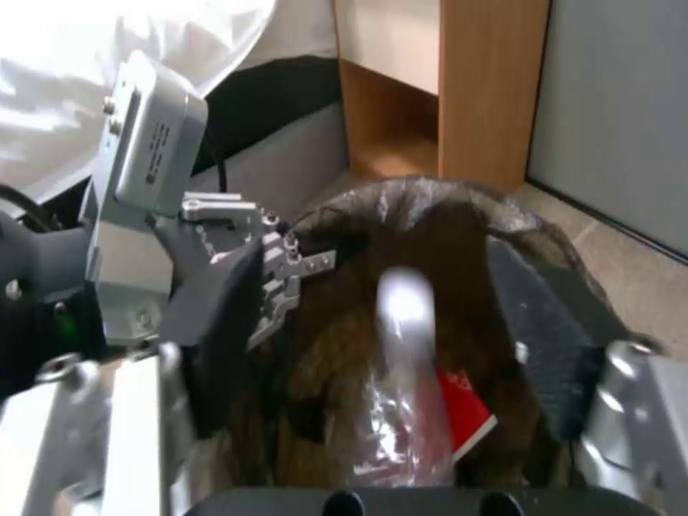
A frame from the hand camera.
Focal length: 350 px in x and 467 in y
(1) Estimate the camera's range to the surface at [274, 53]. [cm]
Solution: About 81.8 cm
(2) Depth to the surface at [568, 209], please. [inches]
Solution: About 34.1 in
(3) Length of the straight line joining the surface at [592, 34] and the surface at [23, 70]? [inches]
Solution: About 42.4 in
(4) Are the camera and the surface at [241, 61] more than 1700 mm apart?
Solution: No
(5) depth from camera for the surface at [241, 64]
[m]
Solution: About 0.789 m
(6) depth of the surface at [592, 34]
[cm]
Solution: About 71.5 cm
